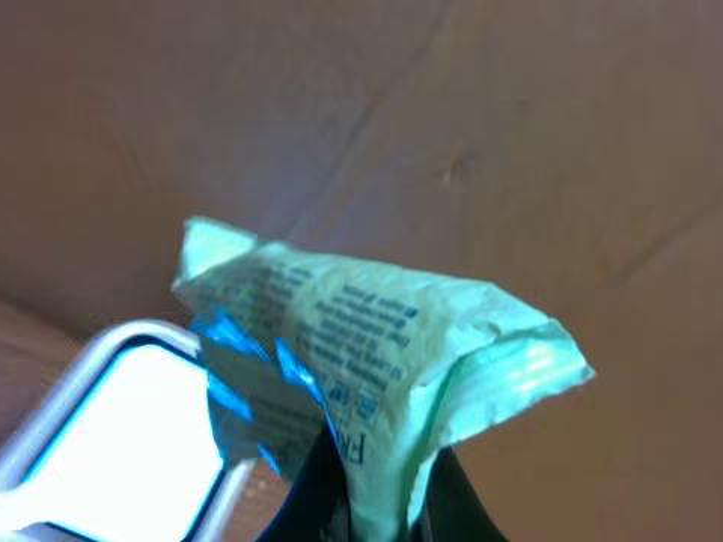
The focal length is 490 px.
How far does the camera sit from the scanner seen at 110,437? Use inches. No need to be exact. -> approximately 8in
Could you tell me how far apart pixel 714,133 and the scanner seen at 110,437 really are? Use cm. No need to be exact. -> approximately 27cm
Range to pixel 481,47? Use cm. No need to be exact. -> approximately 18cm
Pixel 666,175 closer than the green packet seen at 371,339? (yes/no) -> no
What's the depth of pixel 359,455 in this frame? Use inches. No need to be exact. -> approximately 3in
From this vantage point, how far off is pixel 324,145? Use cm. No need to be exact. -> approximately 22cm
